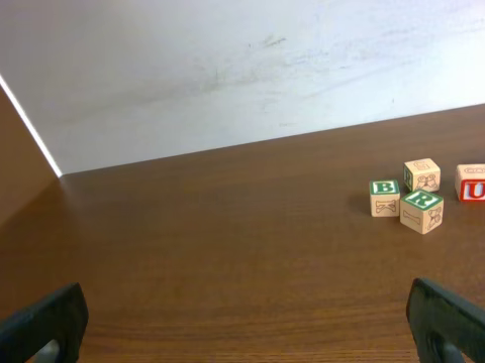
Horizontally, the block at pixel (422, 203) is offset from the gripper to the right.
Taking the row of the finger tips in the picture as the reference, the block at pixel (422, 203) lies above it.
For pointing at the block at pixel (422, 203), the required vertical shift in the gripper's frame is down.
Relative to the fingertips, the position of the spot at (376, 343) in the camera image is lower.
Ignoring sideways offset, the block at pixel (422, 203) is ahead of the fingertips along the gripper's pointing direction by 9 inches.
